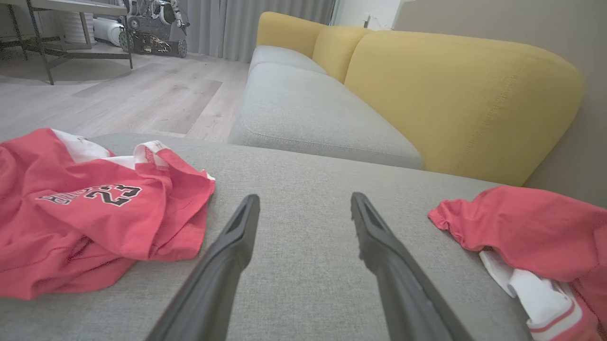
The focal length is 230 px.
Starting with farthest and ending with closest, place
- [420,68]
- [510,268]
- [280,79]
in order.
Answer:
[280,79] → [420,68] → [510,268]

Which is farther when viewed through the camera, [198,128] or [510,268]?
[198,128]

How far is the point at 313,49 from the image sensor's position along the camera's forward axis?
2509 millimetres

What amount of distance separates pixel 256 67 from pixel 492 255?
4.405 feet

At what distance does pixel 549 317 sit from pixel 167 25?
3.529 meters

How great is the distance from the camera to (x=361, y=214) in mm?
91

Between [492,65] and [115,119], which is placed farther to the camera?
[115,119]

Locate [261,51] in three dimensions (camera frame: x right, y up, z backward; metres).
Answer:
(-0.361, 1.093, -1.944)

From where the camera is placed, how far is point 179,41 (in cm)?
263.5

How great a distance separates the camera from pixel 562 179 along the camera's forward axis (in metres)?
0.633

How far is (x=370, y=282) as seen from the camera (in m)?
0.217

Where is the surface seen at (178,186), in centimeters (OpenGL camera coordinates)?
(-12.6, -0.6, -23.2)

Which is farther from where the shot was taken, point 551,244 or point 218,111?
point 218,111

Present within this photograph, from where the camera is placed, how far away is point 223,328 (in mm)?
65

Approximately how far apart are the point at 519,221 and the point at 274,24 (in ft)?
9.202

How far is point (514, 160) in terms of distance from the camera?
2.064 ft

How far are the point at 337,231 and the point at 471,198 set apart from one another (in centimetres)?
30.2

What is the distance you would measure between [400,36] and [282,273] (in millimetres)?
1194

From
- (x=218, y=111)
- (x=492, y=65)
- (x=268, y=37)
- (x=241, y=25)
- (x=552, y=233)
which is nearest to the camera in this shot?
(x=552, y=233)

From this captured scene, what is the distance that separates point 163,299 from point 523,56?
0.824 metres

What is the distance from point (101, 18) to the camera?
2421 millimetres

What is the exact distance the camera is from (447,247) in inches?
10.92

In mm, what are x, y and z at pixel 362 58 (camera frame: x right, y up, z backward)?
(332, 701, -1310)
